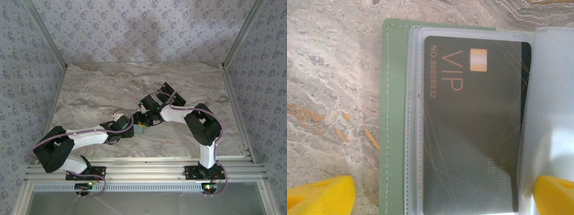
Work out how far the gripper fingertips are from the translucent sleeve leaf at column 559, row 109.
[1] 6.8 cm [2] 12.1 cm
[1] 6.8 cm

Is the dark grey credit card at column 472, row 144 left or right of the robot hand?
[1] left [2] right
[2] right

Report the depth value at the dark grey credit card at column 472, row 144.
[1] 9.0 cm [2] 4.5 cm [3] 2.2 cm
[1] 9.0 cm

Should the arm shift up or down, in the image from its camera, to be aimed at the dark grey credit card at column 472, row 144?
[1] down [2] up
[2] up

